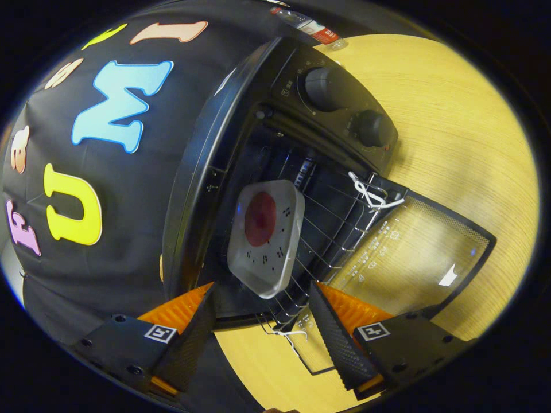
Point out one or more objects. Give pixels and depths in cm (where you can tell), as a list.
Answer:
- toaster oven (216,172): 9.7 cm
- wooden table (469,143)
- wire rack (325,230)
- glass door (411,252)
- white square plate (291,230): 18.9 cm

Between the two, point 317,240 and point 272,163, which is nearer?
point 317,240

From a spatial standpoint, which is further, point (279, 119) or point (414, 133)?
point (414, 133)

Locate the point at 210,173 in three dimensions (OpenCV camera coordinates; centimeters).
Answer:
(-3.4, -2.1, 9.6)

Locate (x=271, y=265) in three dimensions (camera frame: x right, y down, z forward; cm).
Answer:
(-0.4, 7.4, 19.9)

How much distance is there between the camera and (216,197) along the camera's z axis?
10.3 centimetres

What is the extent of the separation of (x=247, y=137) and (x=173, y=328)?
0.12m

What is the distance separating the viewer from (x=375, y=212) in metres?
0.15

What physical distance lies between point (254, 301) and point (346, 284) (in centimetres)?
13.4

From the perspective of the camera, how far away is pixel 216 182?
100 mm

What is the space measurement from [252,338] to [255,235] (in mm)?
285

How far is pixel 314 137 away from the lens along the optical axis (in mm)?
125

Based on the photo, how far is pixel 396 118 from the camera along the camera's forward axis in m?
0.20

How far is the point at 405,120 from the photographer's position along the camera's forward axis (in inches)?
7.30

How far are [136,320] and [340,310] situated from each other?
11.7 cm

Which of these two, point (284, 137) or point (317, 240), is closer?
point (284, 137)

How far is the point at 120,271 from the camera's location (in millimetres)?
495

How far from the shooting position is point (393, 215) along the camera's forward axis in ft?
0.62
